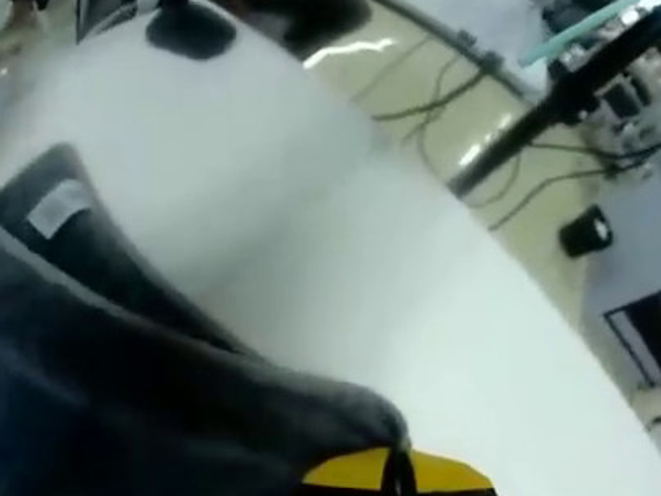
Prompt: Is it the case that point 541,207 lies farther from the camera than point 510,397?
Response: Yes

Prompt: Which is farther from the spot the photo was taken from, point 142,322 or point 214,69?
Response: Point 214,69

Prompt: Tell me the distance from the viewpoint to point 572,121. (Unit: inches)
Response: 13.0 inches

Prompt: distance from camera to point 271,274 in inches?
Response: 8.3 inches

Prompt: Distance of point 494,152 from the lens in inches?
Response: 17.0 inches

Prompt: Calculate the distance from point 541,207 to point 494,152. (Unit: inches)
Response: 67.4 inches

Prompt: What's the 3D distance point 510,397 to point 142,322 in inches?
Response: 10.5 inches

